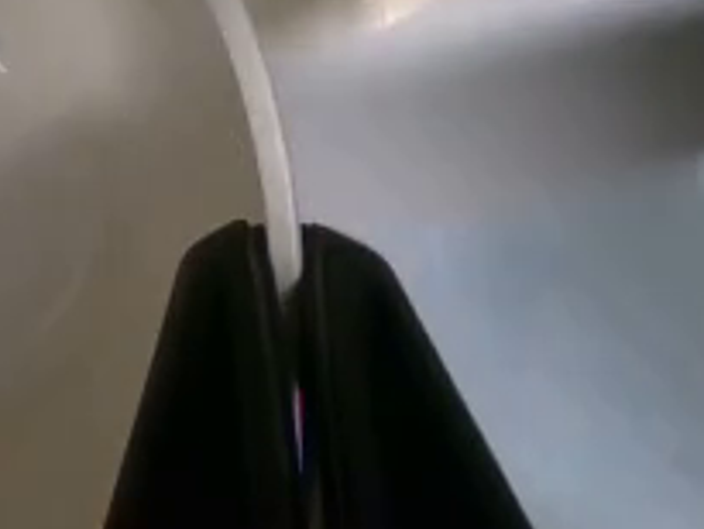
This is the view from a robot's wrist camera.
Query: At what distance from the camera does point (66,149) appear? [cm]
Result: 18.8cm
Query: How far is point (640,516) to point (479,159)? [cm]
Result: 24.0cm
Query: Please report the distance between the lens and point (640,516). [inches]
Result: 24.5in
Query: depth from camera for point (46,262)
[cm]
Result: 19.5cm
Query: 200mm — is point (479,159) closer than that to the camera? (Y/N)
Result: N
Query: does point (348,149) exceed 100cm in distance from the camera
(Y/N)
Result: N
